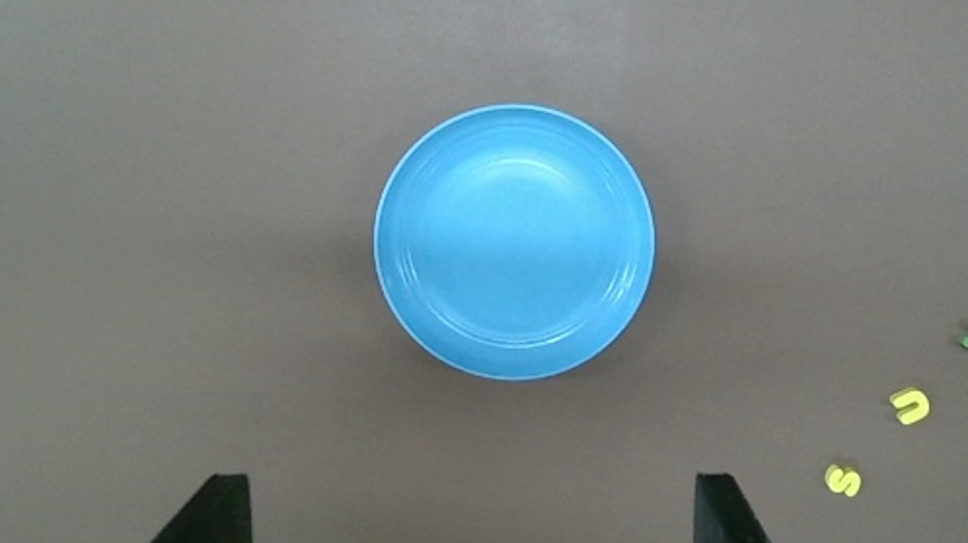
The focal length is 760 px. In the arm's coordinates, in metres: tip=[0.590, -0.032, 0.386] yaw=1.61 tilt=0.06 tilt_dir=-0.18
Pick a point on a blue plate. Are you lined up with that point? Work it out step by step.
Blue plate: pixel (513, 230)
Spot straight below the gripper: (515, 210)
Gap right in the picture ≈ -0.003 m
Gap up in the picture ≈ -0.015 m
Picture right, in the arm's axes = (cos(yaw), sin(yaw)) = (cos(1.61), sin(1.61)) = (-0.039, 0.999)
Picture up, in the arm's axes = (-sin(yaw), cos(yaw)) = (-0.999, -0.039)
Move = gap right · picture right + gap up · picture up = -0.003 · (-0.039, 0.999) + (-0.015) · (-0.999, -0.039) = (0.015, -0.002) m
Goal = tip + move = (0.590, -0.032) + (0.015, -0.002) = (0.605, -0.034) m
Length of the move = √(0.015² + (-0.002)²) = 0.015 m
Lined up (within 0.02 m)? 0.015 < 0.02, so yes
